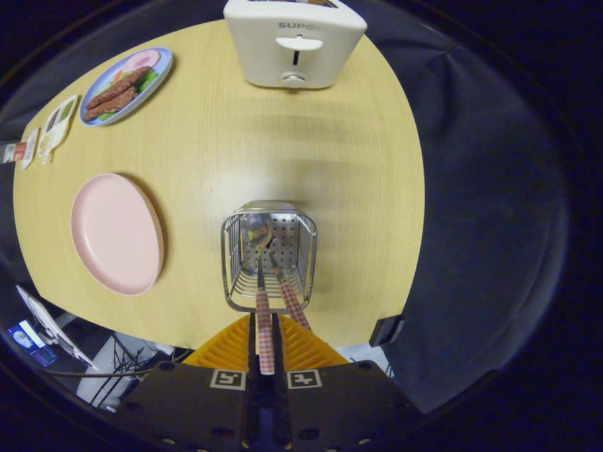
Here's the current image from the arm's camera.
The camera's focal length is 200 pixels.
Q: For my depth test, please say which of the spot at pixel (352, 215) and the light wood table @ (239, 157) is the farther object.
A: spot at pixel (352, 215)
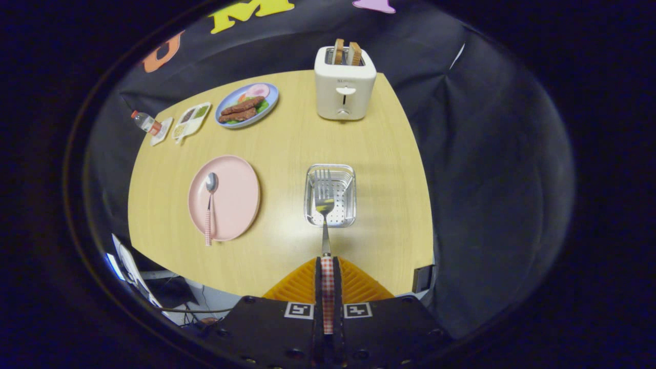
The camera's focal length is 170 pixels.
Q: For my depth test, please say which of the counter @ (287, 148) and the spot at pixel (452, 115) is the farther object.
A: spot at pixel (452, 115)
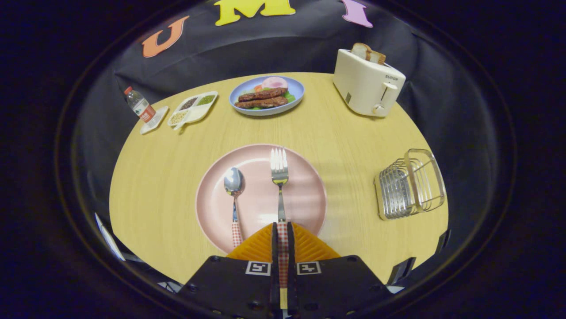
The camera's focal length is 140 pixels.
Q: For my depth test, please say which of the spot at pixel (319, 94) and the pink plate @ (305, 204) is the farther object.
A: spot at pixel (319, 94)
